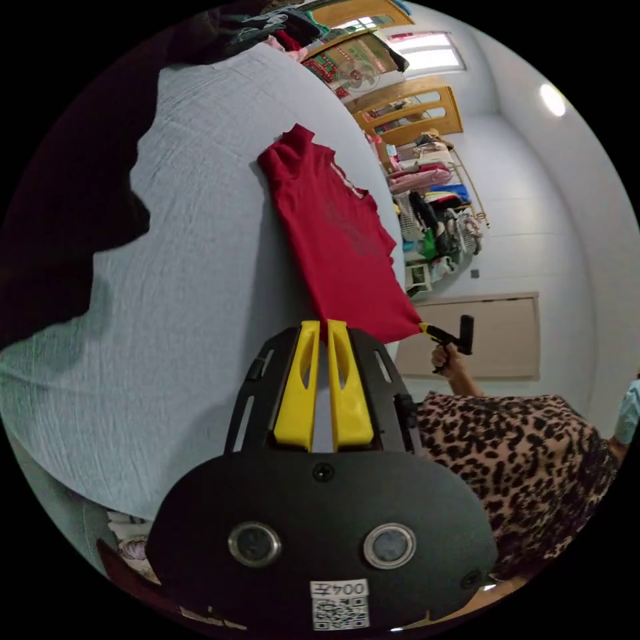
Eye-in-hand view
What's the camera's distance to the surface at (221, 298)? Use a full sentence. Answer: Relative to the camera, the surface at (221, 298) sits at a depth of 6.1in.
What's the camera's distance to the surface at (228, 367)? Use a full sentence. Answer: Relative to the camera, the surface at (228, 367) sits at a depth of 6.2in.
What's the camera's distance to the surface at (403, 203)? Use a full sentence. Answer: Relative to the camera, the surface at (403, 203) sits at a depth of 53.6in.
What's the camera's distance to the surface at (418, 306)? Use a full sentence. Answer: Relative to the camera, the surface at (418, 306) sits at a depth of 82.9in.
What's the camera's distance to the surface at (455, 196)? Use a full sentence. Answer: Relative to the camera, the surface at (455, 196) sits at a depth of 53.3in.
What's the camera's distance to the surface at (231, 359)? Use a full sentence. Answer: Relative to the camera, the surface at (231, 359) sits at a depth of 6.3in.
